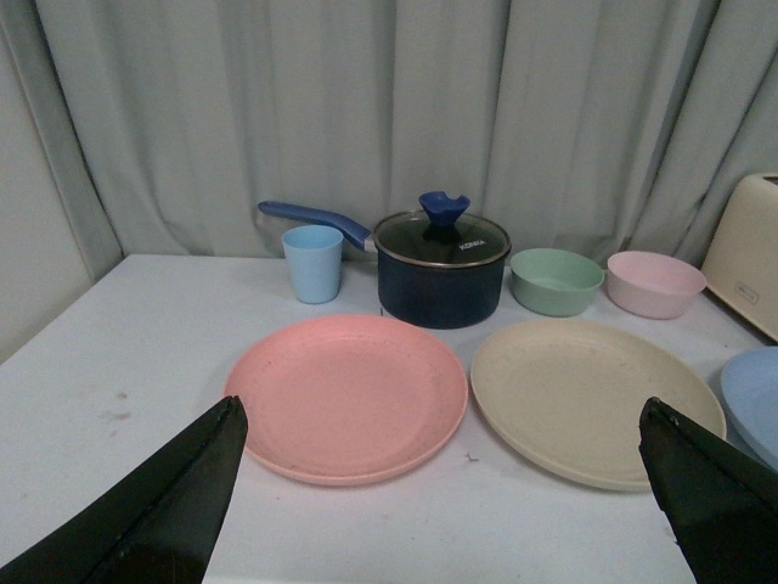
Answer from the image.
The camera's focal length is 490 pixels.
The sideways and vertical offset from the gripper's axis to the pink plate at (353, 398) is 0.04 m to the left and 0.25 m down.
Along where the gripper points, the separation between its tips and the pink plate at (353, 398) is 0.28 m.
